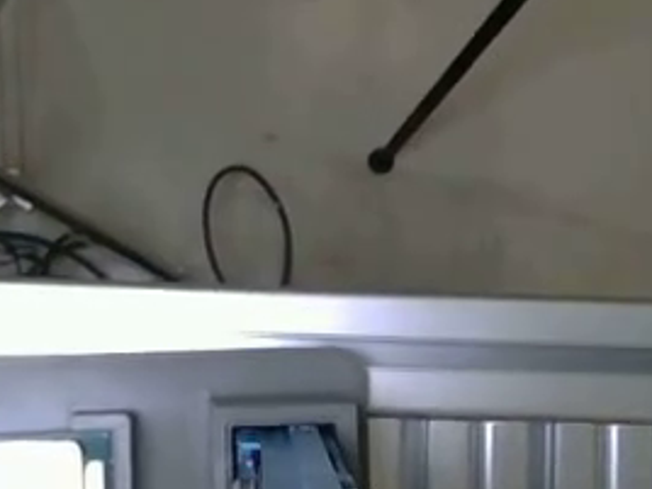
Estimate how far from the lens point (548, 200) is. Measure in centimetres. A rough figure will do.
120 cm
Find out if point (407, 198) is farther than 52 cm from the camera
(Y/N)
Y
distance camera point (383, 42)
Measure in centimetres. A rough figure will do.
120 cm
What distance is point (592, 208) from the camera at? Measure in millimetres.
1209 mm
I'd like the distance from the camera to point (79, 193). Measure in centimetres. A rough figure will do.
112 cm
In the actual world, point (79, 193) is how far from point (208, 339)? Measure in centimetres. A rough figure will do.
87 cm
